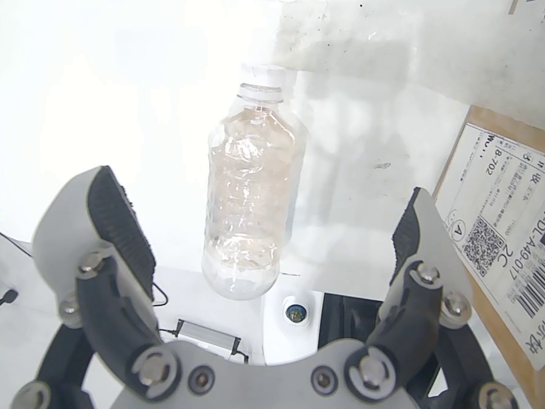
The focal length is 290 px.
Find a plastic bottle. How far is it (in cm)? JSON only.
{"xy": [253, 168], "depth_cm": 19.2}
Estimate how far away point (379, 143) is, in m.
0.229
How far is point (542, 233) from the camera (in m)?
0.133
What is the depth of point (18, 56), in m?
0.235
